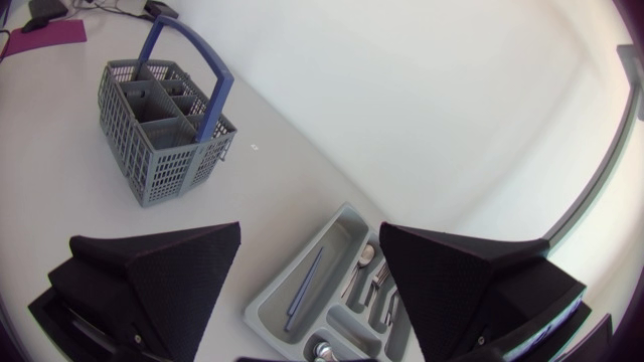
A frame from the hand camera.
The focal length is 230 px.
is the camera less than 200 mm away from the surface at 246,219 -> No
Guess how far the surface at 323,145 is from the lens. Give it in mm. A rough figure will do. -> 782
Straight-line distance, the surface at 246,219 to the surface at 150,225, in mm? A rough figure will do. -> 167
Give the 3D distance separating the surface at 341,82 and the surface at 133,89. Give it in mm. A rough figure will do. -> 600
More than 200 mm between the camera and the surface at 150,225? -> Yes
The surface at 325,202 — depth, in mm? A rough figure will do. -> 576
